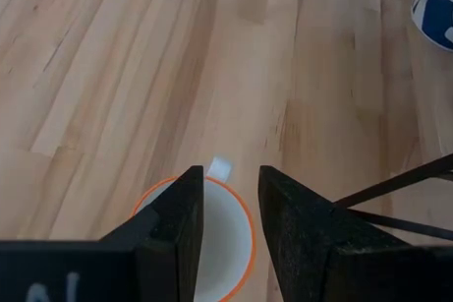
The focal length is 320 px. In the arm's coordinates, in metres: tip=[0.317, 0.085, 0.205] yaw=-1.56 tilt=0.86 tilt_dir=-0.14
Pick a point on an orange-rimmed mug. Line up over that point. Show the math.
Orange-rimmed mug: pixel (228, 244)
Where the gripper would land: (180, 258)
Offset right in the picture ≈ 0.024 m
Offset up in the picture ≈ -0.001 m
Picture right, in the arm's axes = (cos(yaw), sin(yaw)) = (cos(-1.56), sin(-1.56)) = (0.011, -1.000)
Picture up, in the arm's axes = (-sin(yaw), cos(yaw)) = (1.000, 0.011)
Move = offset right × picture right + offset up × picture up = 0.024 × (0.011, -1.000) + (-0.001) × (1.000, 0.011) = (-0.001, -0.024) m
Target = tip + move = (0.317, 0.085) + (-0.001, -0.024) = (0.316, 0.061) m
Distance to move = √((-0.001)² + (-0.024)²) = 0.024 m
Lined up already (within 0.02 m)? 0.024 ≥ 0.02, so no
